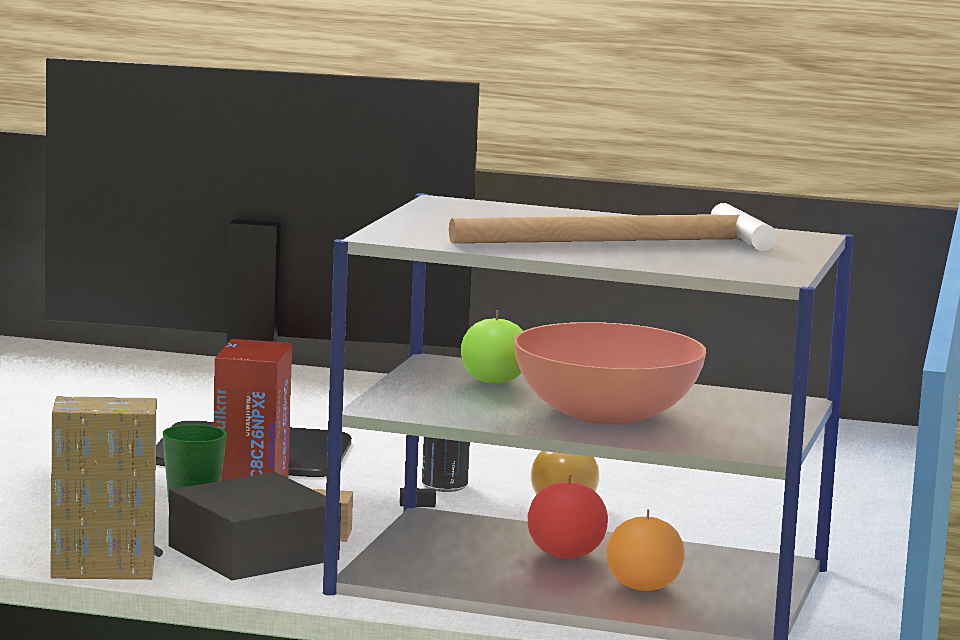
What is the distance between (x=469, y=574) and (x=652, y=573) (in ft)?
0.63

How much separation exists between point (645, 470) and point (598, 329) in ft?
1.41

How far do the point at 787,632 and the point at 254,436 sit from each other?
2.249 ft

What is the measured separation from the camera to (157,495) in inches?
112.92

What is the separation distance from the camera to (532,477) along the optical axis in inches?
113.22

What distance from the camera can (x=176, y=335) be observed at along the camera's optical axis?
3.49 m

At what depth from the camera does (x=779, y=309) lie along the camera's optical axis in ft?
10.83

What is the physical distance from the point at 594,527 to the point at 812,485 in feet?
1.51

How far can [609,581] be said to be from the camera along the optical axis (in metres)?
2.61

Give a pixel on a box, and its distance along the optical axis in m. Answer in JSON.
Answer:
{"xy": [249, 525], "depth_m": 2.600}

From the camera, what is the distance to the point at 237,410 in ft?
9.30

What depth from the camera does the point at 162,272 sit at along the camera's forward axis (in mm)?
3007

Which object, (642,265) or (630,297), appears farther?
(630,297)

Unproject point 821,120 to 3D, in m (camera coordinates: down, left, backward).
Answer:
(-0.375, -0.642, -4.842)

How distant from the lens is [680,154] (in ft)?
16.16

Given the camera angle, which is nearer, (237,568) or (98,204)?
(237,568)

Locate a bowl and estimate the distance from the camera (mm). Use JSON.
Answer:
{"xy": [608, 385], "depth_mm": 2483}

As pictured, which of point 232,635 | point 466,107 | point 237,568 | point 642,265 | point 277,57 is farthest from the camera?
point 277,57

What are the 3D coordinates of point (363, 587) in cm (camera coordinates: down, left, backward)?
(26.6, 11.6, -256.7)
